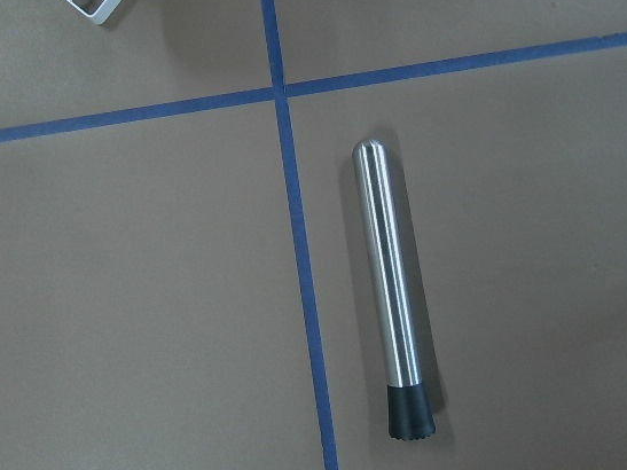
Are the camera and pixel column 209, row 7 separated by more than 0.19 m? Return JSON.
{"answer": true}
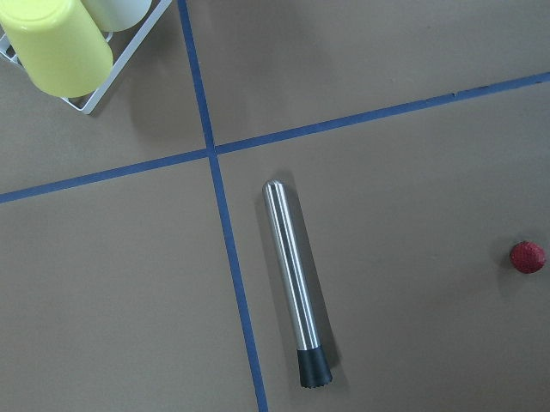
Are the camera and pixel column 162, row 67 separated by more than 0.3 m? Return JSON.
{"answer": true}
